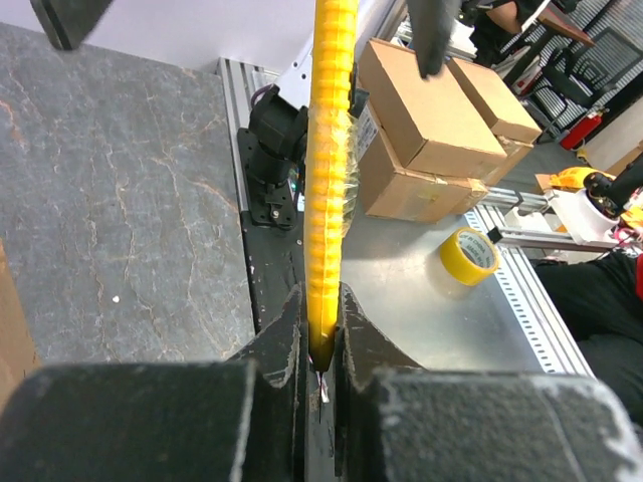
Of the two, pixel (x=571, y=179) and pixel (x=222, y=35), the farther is pixel (x=571, y=179).
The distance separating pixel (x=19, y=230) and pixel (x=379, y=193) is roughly 0.47 meters.
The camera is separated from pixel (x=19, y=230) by 0.42 meters.
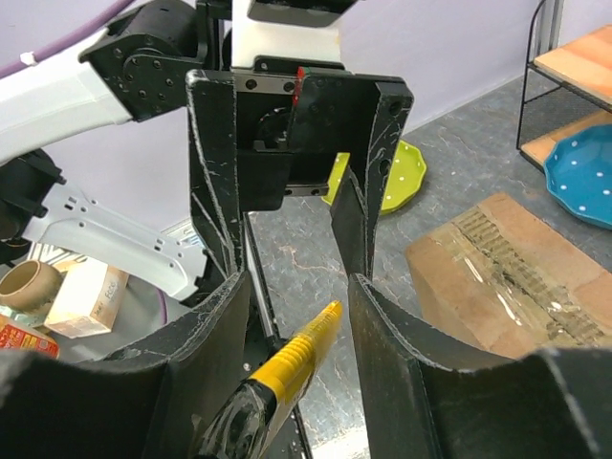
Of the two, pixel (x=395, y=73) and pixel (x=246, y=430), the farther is pixel (x=395, y=73).
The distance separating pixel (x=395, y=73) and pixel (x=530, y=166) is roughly 0.31 meters.
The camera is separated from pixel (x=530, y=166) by 0.60 meters.
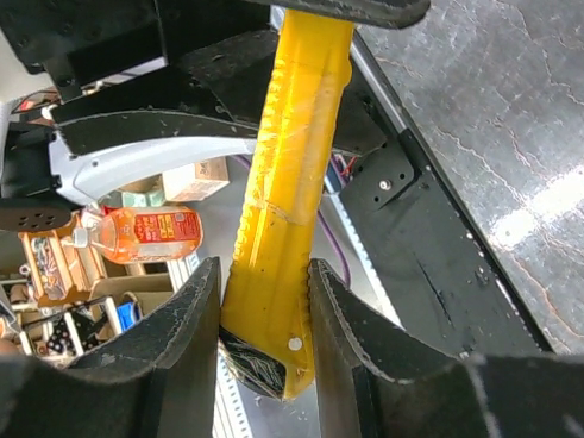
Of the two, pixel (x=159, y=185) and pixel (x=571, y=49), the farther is pixel (x=159, y=185).
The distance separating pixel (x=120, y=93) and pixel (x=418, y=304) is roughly 0.37 meters.
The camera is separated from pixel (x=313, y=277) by 0.12 meters.
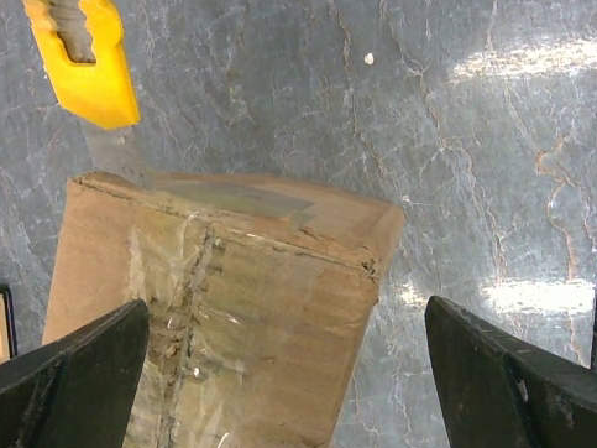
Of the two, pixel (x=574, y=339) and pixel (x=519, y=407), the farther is pixel (x=574, y=339).
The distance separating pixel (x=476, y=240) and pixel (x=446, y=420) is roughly 0.22 meters.
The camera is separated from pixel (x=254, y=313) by 0.14 meters.
